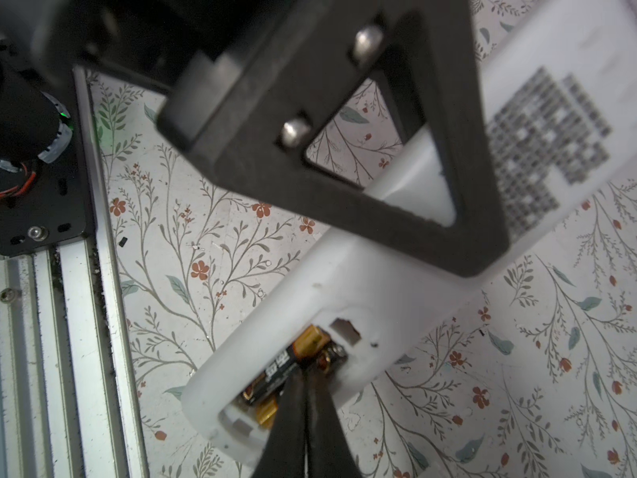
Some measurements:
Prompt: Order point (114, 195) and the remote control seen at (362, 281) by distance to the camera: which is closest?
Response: remote control seen at (362, 281)

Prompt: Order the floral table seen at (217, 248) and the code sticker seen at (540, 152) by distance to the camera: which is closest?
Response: code sticker

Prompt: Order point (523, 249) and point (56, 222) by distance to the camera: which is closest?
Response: point (523, 249)

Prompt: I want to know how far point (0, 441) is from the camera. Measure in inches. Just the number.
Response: 7.4

